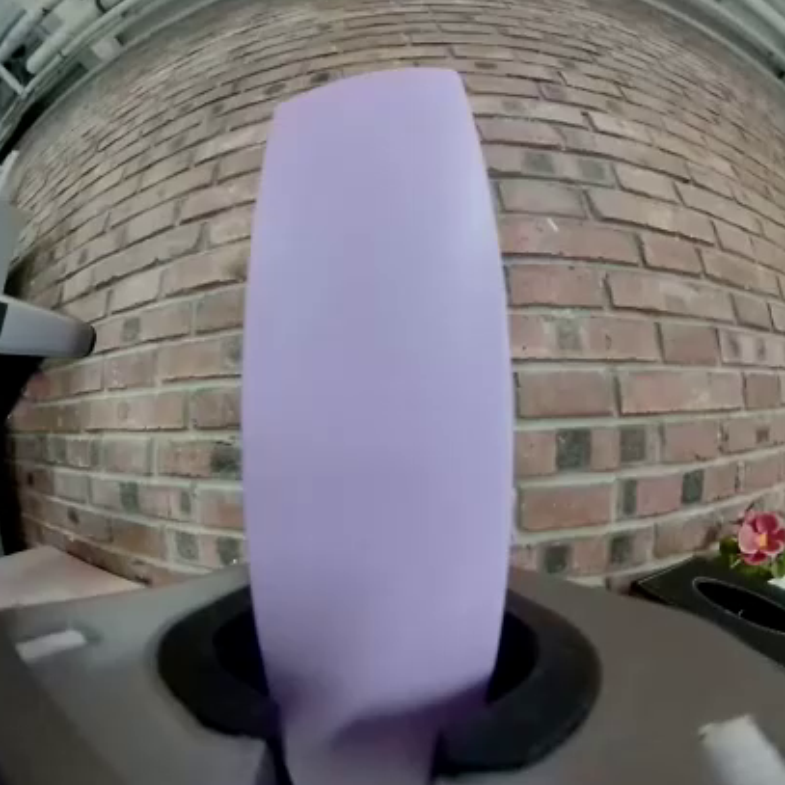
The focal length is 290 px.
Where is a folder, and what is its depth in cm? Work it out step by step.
Location: (375, 421)
Endpoints: (243, 466), (514, 466)
Apparent size = 514 - 243 = 271 px
Real size ~ 6.0 cm
Distance = focal length * real size / apparent size = 290 * 6.0 / 271 = 6.4 cm
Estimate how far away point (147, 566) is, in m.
0.327
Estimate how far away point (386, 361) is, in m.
0.060
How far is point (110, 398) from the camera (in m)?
0.342
